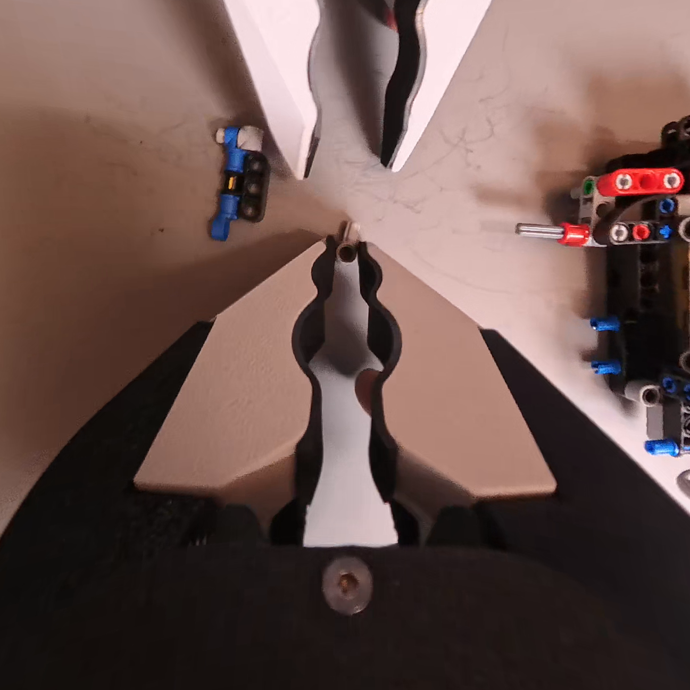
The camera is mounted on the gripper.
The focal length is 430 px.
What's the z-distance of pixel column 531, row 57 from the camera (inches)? That's 5.7 inches.
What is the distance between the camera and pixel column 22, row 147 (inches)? Its depth is about 5.5 inches.
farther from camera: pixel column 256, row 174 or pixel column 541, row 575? pixel column 256, row 174
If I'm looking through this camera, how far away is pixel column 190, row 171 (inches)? It's about 5.7 inches away.
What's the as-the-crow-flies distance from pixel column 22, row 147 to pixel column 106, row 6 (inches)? Estimated: 2.2 inches.
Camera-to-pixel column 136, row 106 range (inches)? Depth: 5.5 inches.
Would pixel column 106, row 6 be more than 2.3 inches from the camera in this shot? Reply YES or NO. YES
